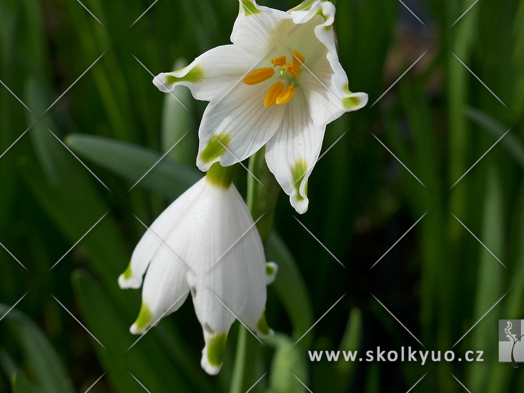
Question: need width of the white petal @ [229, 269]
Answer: 8 mm

